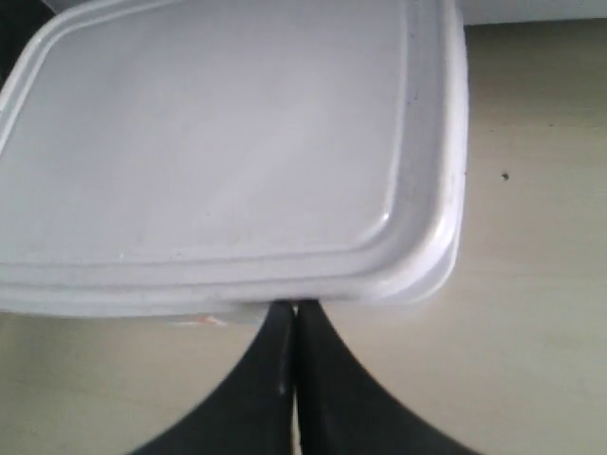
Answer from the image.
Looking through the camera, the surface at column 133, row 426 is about 0.171 m away.
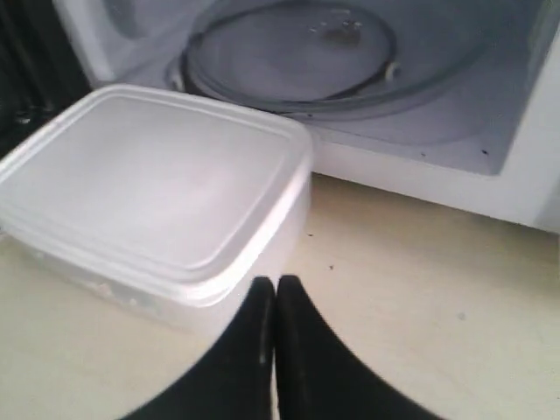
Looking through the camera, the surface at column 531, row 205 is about 0.239 m away.
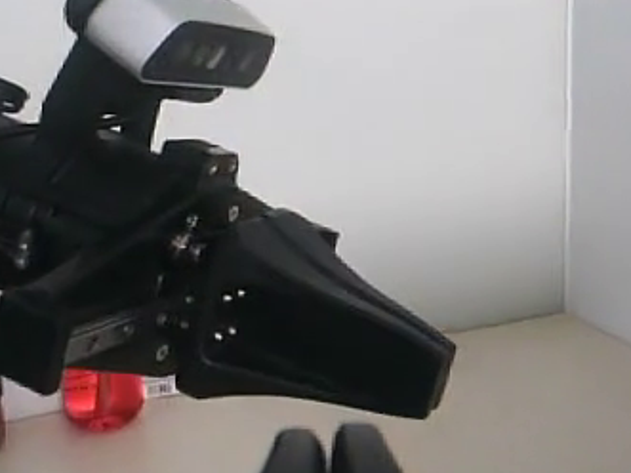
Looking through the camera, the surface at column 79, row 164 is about 0.328 m away.
